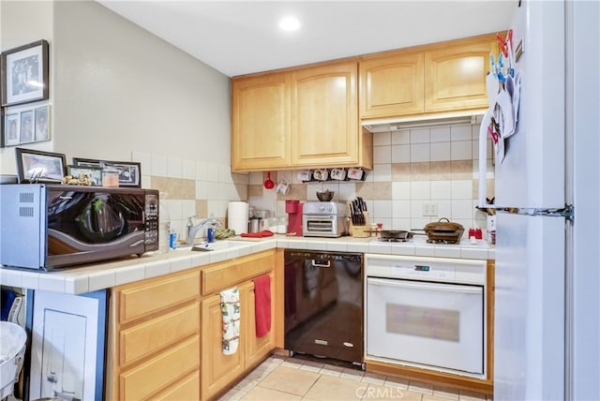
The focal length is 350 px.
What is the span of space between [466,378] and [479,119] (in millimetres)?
1677

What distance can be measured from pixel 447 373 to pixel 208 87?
263 cm

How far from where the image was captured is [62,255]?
1395 millimetres

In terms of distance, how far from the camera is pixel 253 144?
3.00 meters

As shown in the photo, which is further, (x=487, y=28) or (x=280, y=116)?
(x=280, y=116)

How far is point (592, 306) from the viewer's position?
59cm

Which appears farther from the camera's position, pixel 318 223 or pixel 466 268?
pixel 318 223

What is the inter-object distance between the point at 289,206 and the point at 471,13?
1.80m

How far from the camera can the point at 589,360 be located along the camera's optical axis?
1.95 ft

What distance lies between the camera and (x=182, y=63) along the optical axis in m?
2.51

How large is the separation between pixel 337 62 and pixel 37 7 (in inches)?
73.4

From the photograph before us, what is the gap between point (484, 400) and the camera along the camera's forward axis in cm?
210

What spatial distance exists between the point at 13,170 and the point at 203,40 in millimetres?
1351

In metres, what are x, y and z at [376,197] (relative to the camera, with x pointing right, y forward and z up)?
(0.63, 2.90, 0.03)

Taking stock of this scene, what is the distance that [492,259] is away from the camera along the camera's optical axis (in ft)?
6.75

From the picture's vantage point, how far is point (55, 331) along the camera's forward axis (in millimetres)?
1495

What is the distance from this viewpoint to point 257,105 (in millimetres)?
2979

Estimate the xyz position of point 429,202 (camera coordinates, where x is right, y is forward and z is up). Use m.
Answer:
(1.01, 2.74, -0.02)

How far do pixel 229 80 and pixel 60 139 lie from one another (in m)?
1.63

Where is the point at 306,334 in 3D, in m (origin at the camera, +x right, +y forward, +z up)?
(0.04, 2.51, -0.96)

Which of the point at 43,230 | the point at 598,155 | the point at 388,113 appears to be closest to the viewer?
the point at 598,155

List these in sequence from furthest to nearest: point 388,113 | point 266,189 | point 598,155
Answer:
point 266,189 > point 388,113 > point 598,155

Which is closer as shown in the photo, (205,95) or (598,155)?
(598,155)
